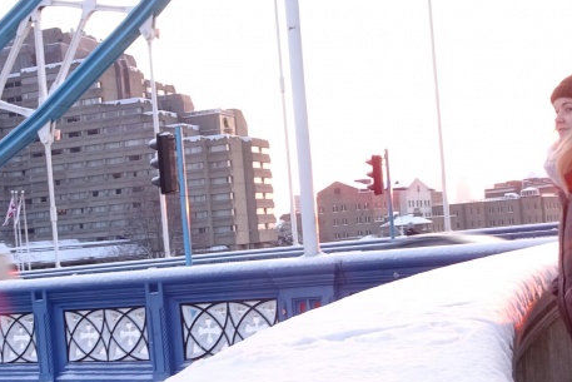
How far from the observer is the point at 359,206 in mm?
62141

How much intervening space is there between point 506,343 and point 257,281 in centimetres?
477

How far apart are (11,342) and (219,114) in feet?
157

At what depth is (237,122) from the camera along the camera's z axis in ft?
222

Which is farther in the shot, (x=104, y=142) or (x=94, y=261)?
(x=104, y=142)

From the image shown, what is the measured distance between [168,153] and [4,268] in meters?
6.70

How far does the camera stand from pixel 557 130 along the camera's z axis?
9.61ft

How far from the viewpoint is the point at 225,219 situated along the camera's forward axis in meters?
67.6

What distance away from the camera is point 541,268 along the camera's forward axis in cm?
401

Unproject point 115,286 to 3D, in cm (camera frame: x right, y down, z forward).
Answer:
(-134, 76, 772)

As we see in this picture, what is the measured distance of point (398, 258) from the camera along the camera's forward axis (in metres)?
7.01

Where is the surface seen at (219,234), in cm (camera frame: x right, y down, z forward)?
(-467, 312, 6894)

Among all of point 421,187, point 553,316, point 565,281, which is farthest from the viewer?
point 421,187

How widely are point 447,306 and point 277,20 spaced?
17.9 m

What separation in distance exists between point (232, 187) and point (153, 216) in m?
5.71

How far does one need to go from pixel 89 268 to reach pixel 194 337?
20.7 meters

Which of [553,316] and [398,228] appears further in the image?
[398,228]

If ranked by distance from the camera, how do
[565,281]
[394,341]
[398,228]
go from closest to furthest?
[394,341] < [565,281] < [398,228]

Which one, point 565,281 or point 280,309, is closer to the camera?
point 565,281

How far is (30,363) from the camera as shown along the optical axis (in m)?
8.17

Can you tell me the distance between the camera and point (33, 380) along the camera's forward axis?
8.12 meters

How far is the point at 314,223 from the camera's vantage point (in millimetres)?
8041

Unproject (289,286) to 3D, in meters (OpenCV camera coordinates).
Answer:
(0.03, 0.68, 6.96)
